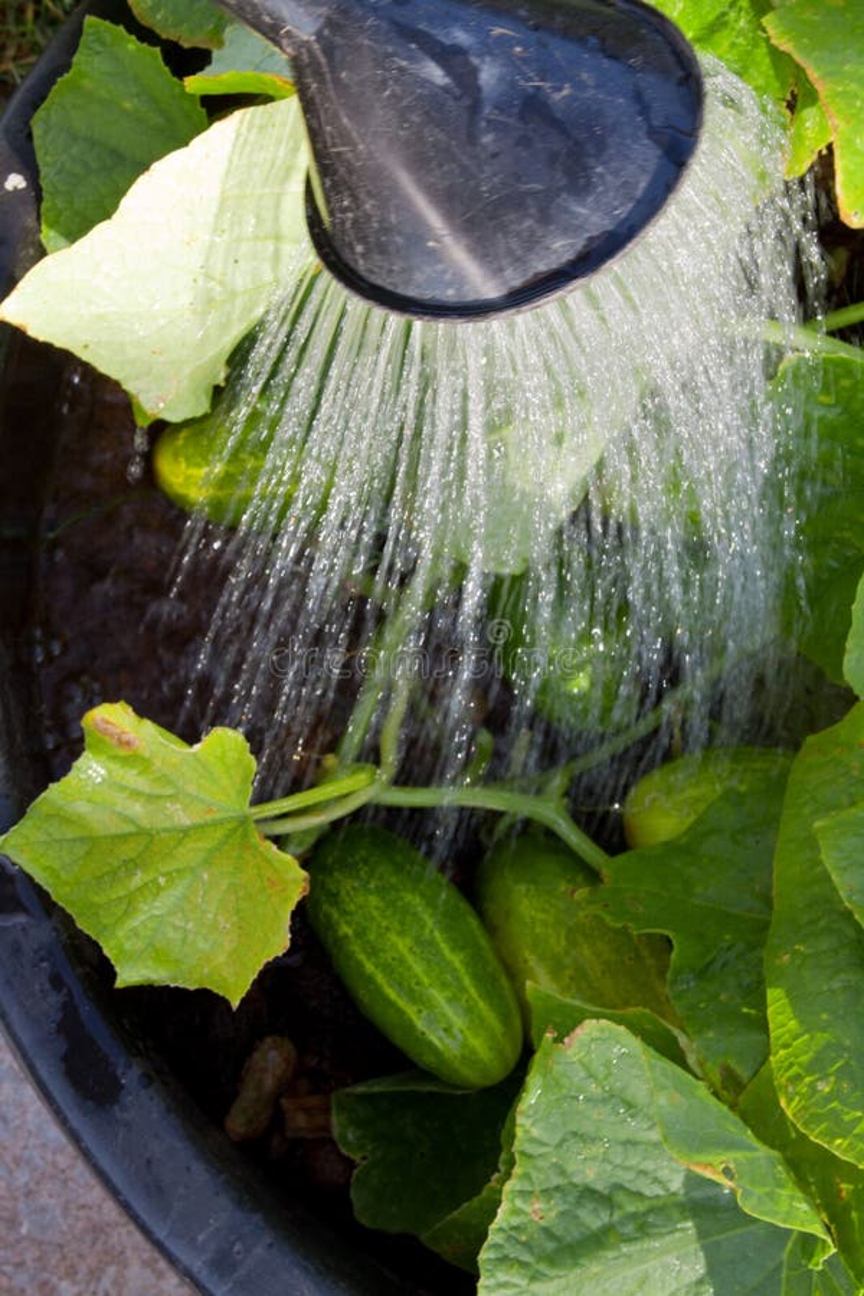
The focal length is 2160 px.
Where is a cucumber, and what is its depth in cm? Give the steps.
Position in the image: (414, 955)
Edge pixels: (330, 837), (500, 1079)
Size in the image = √((500 − 330)² + (1079 − 837)²) = 296 px
Actual size ≈ 11.2 cm
Distance = focal length × actual size ÷ size in the image = 2160 × 11.2 ÷ 296 = 81.7 cm
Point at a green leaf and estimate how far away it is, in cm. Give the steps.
Position in the image: (712, 922)
Edge pixels: (709, 807), (720, 1092)
Size in the image = √((720 − 709)² + (1092 − 807)²) = 285 px
Actual size ≈ 10.4 cm
Distance = focal length × actual size ÷ size in the image = 2160 × 10.4 ÷ 285 = 78.8 cm
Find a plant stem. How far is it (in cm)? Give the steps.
Position in the image: (501, 805)
Edge pixels: (380, 788), (605, 851)
Size in the image = √((605 − 380)² + (851 − 788)²) = 234 px
Actual size ≈ 9.0 cm
Distance = focal length × actual size ÷ size in the image = 2160 × 9.0 ÷ 234 = 83.1 cm
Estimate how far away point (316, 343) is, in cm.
80.5
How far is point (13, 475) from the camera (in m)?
0.838
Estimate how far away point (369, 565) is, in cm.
86.7
